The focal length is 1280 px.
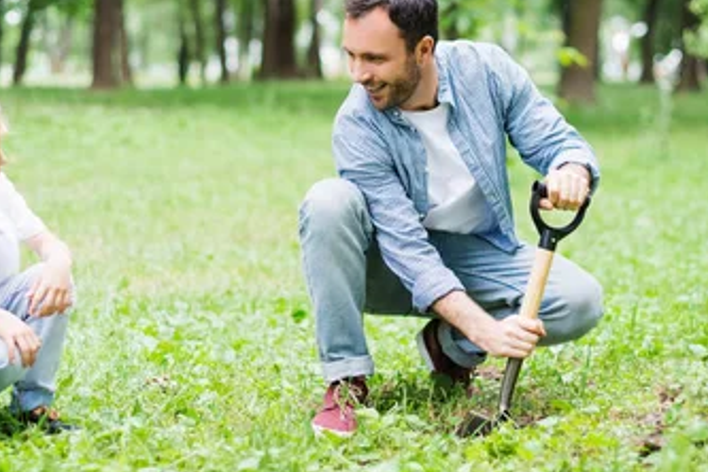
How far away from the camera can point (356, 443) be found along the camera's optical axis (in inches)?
146

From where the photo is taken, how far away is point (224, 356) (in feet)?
16.3

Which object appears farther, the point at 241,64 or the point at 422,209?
the point at 241,64

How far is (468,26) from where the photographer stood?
10.5m

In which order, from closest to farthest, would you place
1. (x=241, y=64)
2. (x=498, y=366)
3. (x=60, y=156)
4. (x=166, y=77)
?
(x=498, y=366)
(x=60, y=156)
(x=241, y=64)
(x=166, y=77)

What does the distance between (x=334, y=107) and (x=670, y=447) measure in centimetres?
1693

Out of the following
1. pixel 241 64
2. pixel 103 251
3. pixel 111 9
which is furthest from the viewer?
pixel 241 64

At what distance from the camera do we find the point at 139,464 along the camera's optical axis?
11.6ft

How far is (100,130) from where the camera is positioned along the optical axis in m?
15.2

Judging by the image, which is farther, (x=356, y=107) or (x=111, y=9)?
(x=111, y=9)

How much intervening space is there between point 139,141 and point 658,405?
11416 millimetres

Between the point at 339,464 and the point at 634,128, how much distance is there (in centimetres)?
1492

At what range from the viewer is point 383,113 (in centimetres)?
413

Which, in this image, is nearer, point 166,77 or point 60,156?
point 60,156

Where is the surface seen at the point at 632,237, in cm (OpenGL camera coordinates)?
(180, -1, -827)

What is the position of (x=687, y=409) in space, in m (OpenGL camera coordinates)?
(0.96, -0.50, -3.68)

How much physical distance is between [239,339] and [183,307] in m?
0.83

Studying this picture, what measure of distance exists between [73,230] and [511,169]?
4791 millimetres

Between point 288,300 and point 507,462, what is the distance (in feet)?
9.75

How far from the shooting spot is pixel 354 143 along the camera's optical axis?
410 cm

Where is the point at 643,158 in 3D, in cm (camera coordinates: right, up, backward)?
(313, 84, -1380)

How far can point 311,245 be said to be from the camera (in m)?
4.03

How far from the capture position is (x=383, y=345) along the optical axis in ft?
17.8
